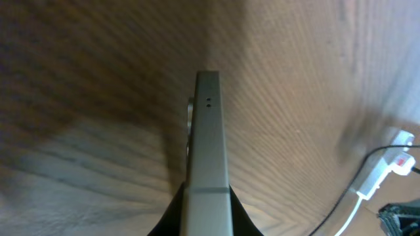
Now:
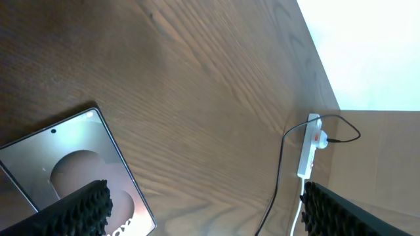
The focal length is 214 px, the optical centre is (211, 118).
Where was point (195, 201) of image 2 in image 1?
[271, 221]
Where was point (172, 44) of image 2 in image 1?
[340, 27]
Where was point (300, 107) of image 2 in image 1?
[397, 122]
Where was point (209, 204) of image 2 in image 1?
[281, 222]
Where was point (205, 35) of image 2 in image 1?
[377, 17]
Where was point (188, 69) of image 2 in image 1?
[338, 68]
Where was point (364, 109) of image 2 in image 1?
out of view
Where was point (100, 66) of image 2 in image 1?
[255, 52]
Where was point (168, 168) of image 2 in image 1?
[266, 189]
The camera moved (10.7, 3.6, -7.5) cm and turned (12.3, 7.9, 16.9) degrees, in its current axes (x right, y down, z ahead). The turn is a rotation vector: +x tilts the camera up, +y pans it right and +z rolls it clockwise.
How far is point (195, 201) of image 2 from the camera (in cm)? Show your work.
In image 1: (271, 221)
Lens distortion: small
Without the rotation = (271, 221) rotated by (-12.3, -7.9, -16.9) degrees = (282, 258)
Disparity in x = 282 − 195 = 87 px
Pixels from centre = 282 − 211 = 71 px
Depth = (focal length × move right − pixels from centre × move ahead) ÷ disparity = (214 × 10.7 − 71 × (-7.5)) ÷ 87 = (2289.8 − (-532.5)) ÷ 87 = 2822.3 ÷ 87 = 32.4 cm
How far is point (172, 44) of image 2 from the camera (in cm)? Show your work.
In image 1: (340, 27)
Lens distortion: small
Without the rotation = (340, 27) rotated by (-12.3, -7.9, -16.9) degrees = (274, 56)
Disparity in x = 274 − 172 = 102 px
Pixels from centre = 274 − 211 = 63 px
Depth = (focal length × move right − pixels from centre × move ahead) ÷ disparity = (214 × 10.7 − 63 × (-7.5)) ÷ 102 = (2289.8 − (-472.5)) ÷ 102 = 2762.3 ÷ 102 = 27.1 cm
